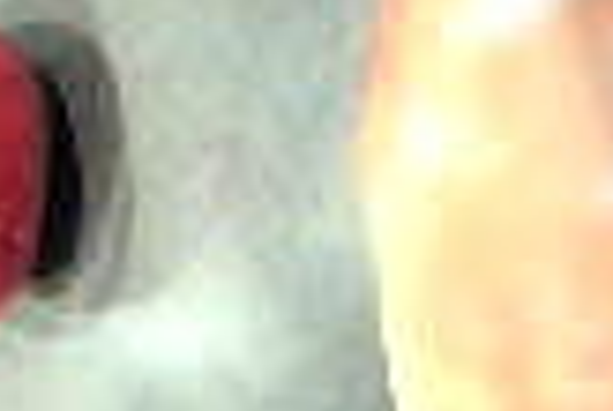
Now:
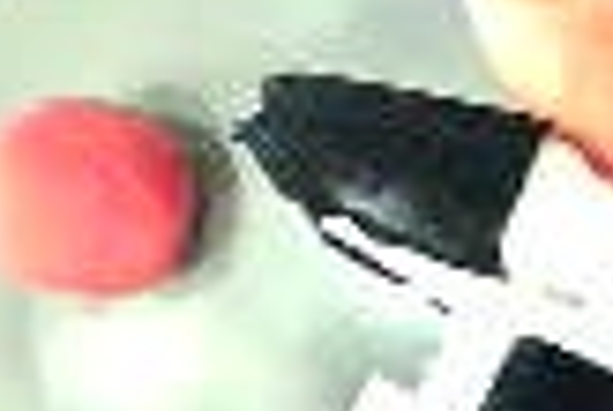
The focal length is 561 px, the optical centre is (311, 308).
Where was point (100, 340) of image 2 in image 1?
out of view
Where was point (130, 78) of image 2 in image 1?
out of view
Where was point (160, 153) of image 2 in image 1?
out of view
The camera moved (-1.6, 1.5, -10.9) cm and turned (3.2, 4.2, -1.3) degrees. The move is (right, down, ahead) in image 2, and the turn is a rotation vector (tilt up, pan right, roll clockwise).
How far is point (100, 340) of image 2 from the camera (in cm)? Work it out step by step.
Match in image 1: out of view, so can't triangulate
Estimated depth ≈ 25.8 cm
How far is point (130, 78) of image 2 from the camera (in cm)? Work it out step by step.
Match in image 1: out of view, so can't triangulate
Estimated depth ≈ 24.0 cm
